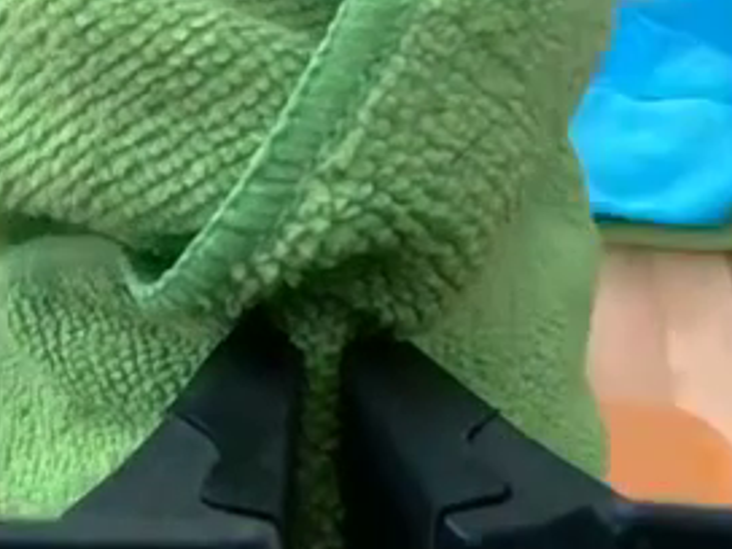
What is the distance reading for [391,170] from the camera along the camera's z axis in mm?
90

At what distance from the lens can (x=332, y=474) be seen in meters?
0.092

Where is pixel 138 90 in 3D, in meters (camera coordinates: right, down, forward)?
(-0.026, -0.021, 0.095)

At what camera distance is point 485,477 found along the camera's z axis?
68mm

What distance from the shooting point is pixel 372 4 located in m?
0.092

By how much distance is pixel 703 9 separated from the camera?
52.9 centimetres

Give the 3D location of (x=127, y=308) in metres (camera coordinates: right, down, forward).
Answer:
(-0.028, 0.004, 0.102)

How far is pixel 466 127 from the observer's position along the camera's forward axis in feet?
0.305

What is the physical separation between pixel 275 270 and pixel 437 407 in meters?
0.022

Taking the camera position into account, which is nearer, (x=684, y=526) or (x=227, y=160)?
(x=684, y=526)

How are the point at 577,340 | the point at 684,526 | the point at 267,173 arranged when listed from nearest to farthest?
the point at 684,526
the point at 267,173
the point at 577,340

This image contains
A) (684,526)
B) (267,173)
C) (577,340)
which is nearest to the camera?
(684,526)

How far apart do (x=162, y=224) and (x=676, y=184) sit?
406mm

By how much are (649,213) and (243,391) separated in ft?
1.327

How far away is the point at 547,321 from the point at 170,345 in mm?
47

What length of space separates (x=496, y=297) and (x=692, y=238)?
377 mm

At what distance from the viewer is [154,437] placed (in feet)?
0.230

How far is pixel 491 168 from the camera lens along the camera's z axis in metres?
0.095

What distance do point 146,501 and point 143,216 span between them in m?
0.044

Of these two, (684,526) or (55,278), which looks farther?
(55,278)

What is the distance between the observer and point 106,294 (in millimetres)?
103

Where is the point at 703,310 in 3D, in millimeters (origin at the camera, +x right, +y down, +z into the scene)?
(152, 15, 431)
